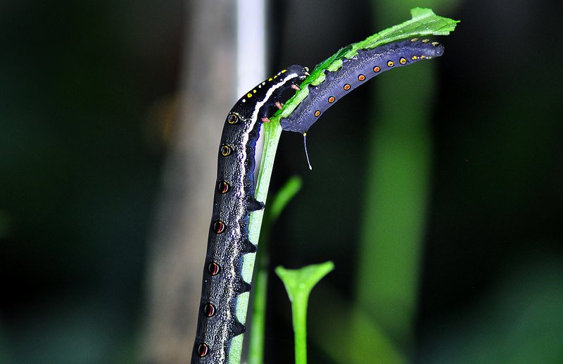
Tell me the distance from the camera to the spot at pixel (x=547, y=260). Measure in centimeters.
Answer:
Looks like 15.1 cm.
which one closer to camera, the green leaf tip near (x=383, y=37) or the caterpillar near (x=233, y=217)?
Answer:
The green leaf tip, by the look of it.
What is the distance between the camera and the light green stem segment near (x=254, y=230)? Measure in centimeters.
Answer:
I'd say 12.3 cm.
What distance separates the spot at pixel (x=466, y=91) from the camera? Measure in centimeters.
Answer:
It's roughly 15.7 cm from the lens.
